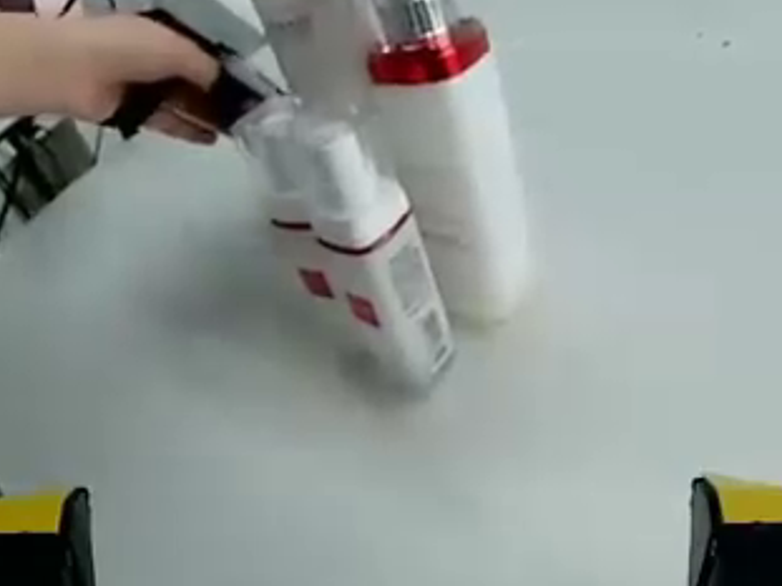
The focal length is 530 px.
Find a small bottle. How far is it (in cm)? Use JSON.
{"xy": [365, 230], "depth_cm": 17.1}
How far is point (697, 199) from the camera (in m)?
0.260
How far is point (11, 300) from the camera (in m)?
0.427
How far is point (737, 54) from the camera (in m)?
0.380
